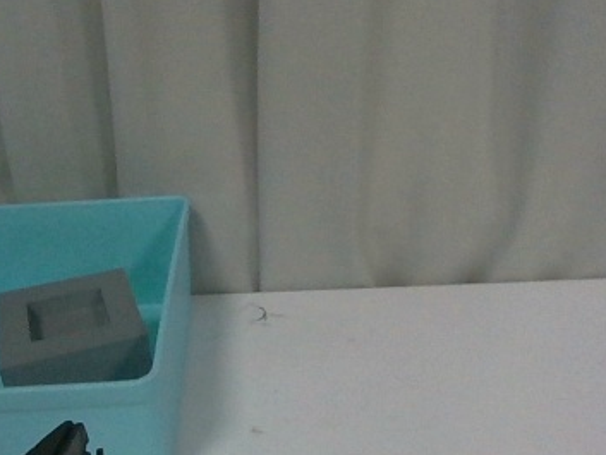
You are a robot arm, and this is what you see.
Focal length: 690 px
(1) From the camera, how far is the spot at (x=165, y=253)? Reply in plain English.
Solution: It's 57.0 centimetres away.
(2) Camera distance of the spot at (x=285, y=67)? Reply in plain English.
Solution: It's about 50.3 centimetres away.
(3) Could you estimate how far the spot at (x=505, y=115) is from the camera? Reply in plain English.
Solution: Somewhere near 55.3 centimetres.
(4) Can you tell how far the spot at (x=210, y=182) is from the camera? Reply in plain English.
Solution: It's about 55.8 centimetres away.
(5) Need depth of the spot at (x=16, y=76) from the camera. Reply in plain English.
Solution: Around 49.9 centimetres.
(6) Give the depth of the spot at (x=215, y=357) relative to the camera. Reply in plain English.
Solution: Roughly 52.9 centimetres from the viewpoint.
